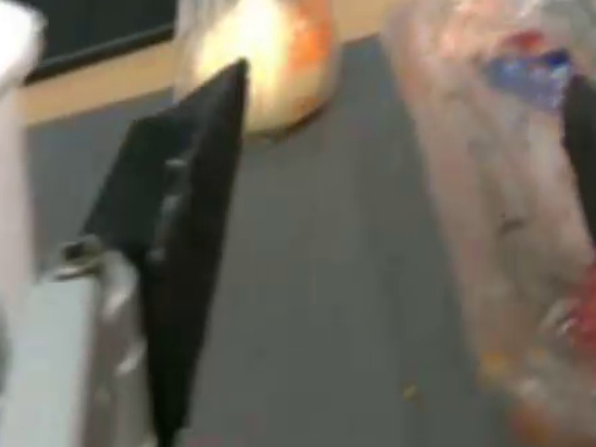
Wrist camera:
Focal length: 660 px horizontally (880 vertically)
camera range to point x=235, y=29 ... 32.6 centimeters
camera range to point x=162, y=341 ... 8.7 centimeters
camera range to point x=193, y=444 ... 20.1 centimeters
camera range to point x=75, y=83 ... 47.7 centimeters
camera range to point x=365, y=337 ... 22.0 centimeters
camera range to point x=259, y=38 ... 32.7 centimeters
